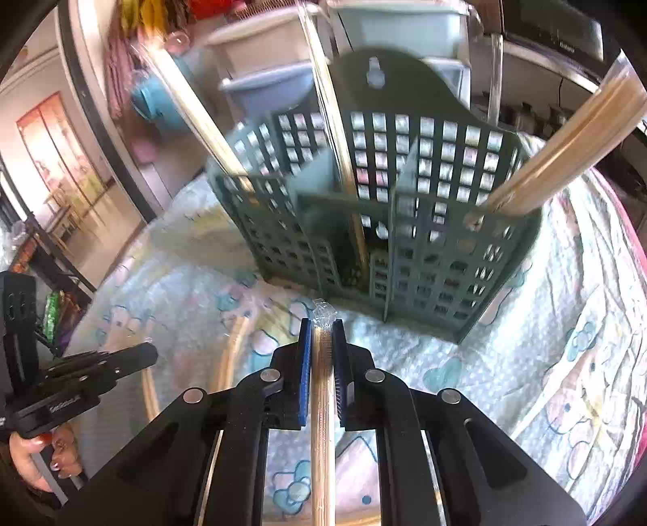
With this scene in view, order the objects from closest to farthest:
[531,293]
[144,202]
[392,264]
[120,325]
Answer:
1. [392,264]
2. [531,293]
3. [120,325]
4. [144,202]

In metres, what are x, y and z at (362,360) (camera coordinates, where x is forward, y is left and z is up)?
(0.089, -0.016, -0.036)

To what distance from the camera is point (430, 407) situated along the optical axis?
66 mm

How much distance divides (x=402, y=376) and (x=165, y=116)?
1066mm

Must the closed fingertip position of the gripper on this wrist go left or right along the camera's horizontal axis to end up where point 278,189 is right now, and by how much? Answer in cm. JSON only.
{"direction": "left", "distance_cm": 2.3}

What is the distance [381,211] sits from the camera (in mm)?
103

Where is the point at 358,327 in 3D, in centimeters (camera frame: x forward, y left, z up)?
(17.0, -2.6, -4.3)

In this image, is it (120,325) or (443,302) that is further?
(120,325)

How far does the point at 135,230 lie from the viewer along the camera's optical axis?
4.953 ft

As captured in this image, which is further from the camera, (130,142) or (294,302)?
(130,142)

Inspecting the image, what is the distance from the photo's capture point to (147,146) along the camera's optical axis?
90.6cm

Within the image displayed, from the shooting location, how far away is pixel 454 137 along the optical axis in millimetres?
118

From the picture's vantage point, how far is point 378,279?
14.5 centimetres

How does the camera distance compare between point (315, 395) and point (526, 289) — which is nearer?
point (315, 395)

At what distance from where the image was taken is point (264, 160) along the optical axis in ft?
0.571

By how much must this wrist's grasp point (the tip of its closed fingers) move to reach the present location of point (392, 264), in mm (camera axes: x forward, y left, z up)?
(-3, -36, 37)

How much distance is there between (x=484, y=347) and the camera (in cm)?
13.8

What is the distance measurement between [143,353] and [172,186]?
57.24 inches

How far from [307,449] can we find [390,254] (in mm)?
125

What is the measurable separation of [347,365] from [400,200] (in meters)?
0.067

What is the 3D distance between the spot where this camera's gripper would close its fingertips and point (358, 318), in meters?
0.051

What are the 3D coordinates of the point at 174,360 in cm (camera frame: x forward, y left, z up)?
(17.4, 12.5, -8.0)

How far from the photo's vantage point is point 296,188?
11.9 centimetres

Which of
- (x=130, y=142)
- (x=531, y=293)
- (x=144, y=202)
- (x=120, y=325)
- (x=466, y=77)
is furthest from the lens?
(x=144, y=202)

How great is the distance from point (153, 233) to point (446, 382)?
38.8 cm

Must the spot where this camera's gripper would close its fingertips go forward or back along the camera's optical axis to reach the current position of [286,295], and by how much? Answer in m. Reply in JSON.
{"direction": "forward", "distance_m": 0.067}

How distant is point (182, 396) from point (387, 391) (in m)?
0.066
